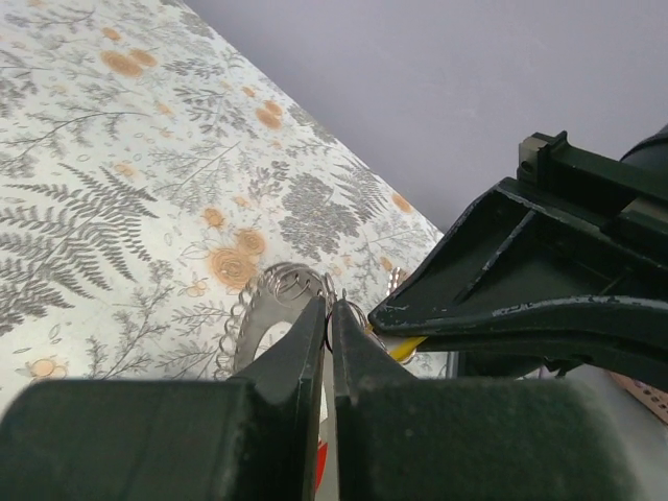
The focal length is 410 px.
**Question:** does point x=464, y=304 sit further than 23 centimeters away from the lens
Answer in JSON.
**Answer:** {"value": false}

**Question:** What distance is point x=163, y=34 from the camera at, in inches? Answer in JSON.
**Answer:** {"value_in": 20.2}

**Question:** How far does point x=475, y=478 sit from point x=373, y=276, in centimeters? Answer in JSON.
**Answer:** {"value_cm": 43.3}

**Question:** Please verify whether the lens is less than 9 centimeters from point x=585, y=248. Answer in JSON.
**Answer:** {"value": false}

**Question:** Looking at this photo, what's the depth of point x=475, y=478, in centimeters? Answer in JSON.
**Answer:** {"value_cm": 3.0}

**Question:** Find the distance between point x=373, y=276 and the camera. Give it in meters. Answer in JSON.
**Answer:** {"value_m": 0.462}

